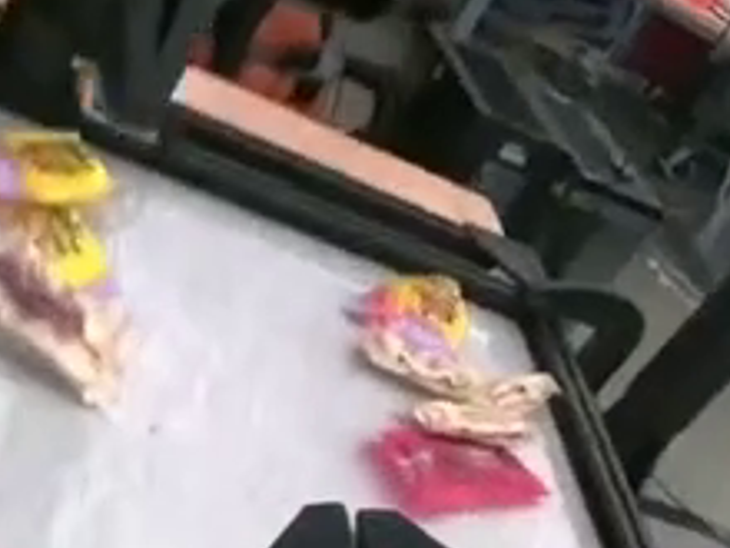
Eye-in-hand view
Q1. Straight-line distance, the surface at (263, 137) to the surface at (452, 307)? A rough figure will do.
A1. Approx. 0.2 m.

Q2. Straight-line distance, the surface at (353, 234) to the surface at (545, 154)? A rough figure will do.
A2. Approx. 1.7 m.

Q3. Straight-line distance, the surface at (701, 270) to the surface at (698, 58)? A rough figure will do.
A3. Approx. 1.0 m.

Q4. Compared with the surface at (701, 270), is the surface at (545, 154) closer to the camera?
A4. Yes.

